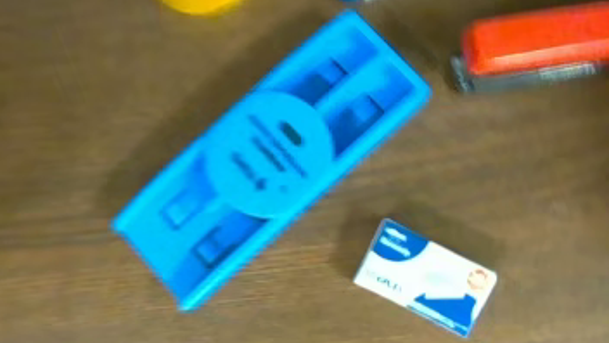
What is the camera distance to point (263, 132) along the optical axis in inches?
9.38

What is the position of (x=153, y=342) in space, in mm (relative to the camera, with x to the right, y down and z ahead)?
(-69, 78, 250)

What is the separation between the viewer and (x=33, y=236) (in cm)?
25.9

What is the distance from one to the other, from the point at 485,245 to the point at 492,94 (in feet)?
0.228

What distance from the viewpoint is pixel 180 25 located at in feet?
0.902

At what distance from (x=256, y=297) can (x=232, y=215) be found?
0.136ft

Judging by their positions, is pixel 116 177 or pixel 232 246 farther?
pixel 116 177

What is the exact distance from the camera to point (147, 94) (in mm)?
269

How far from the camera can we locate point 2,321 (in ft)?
0.829

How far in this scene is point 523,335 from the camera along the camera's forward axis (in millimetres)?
247

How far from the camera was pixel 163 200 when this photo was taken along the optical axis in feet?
0.791

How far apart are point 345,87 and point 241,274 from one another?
9.5 centimetres

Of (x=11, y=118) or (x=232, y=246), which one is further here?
(x=11, y=118)

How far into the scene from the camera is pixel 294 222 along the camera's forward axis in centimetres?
25.7

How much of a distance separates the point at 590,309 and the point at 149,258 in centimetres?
19.5

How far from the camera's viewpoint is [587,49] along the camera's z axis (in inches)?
9.17

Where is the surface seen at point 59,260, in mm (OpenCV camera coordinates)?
(-115, 42, 257)

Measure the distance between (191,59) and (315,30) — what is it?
0.062 m

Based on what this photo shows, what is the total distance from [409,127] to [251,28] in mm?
89

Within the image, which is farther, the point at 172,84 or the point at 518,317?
the point at 172,84

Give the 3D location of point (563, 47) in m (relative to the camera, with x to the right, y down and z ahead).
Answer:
(0.103, -0.049, 0.231)
